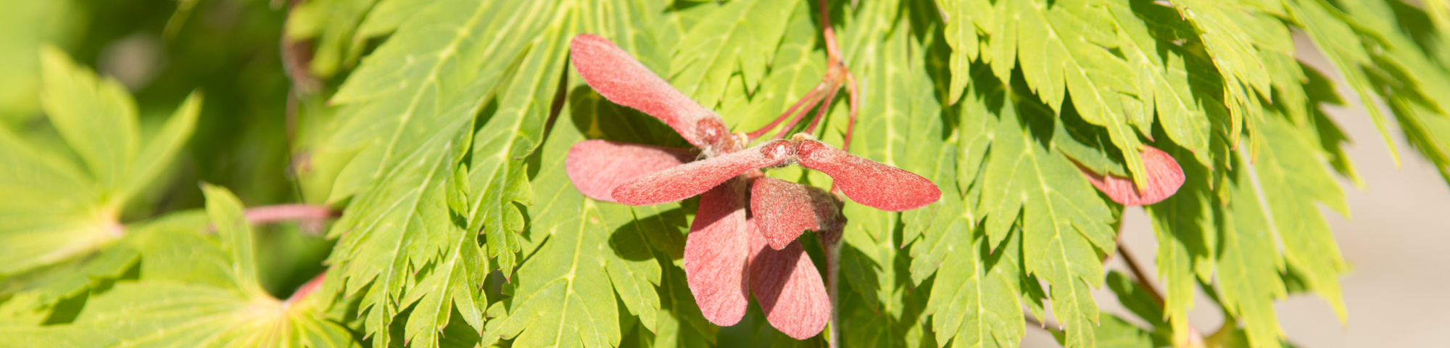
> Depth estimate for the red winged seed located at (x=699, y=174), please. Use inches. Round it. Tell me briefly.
Its depth is about 5 in.
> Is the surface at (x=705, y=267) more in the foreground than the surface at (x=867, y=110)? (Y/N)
Y
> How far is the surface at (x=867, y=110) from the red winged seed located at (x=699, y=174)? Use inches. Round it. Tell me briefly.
About 2 in apart.
